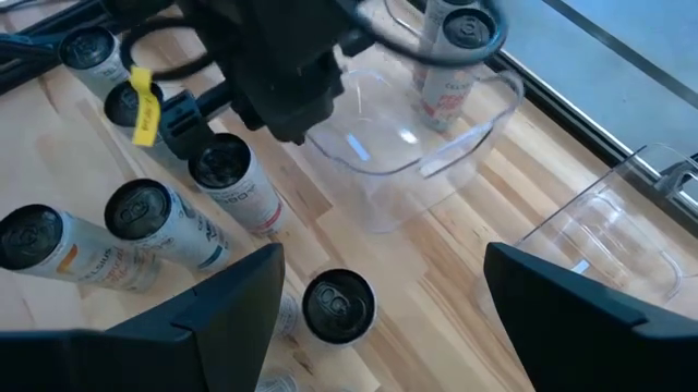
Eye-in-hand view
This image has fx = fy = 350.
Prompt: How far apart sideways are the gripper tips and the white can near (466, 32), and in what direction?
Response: About 10.2 cm right, I think.

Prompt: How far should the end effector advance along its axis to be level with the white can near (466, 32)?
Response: 29.7 cm more.

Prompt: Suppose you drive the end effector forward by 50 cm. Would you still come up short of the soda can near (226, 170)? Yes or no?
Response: no

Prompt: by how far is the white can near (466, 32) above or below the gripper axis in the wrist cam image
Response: Just 8.6 cm up.

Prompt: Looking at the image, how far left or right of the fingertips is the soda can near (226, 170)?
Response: From here, 12.2 cm left.

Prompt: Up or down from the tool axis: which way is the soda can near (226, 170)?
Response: It's down in the gripper's frame.

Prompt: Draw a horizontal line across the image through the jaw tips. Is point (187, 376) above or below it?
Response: In the image, point (187, 376) is below the jaw tips.

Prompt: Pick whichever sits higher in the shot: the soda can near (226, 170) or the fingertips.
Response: In the shot, the soda can near (226, 170) appears higher than the fingertips.

